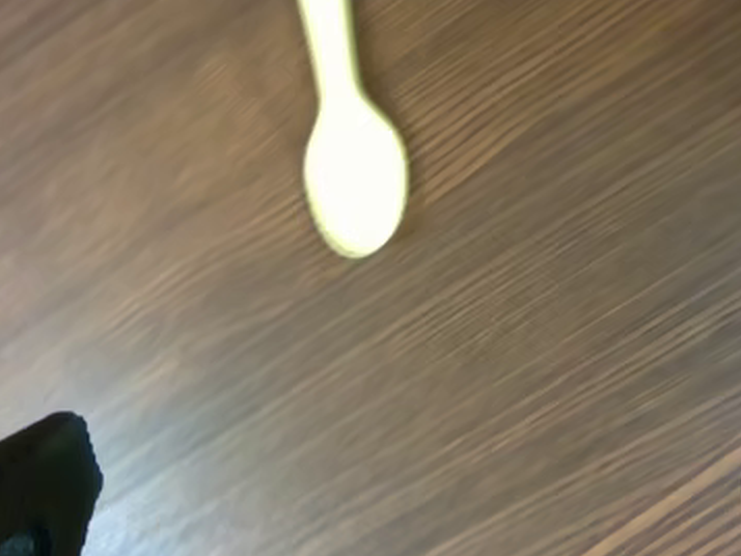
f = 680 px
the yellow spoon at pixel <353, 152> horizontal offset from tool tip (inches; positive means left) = 0.9
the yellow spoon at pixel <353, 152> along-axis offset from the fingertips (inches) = 5.8
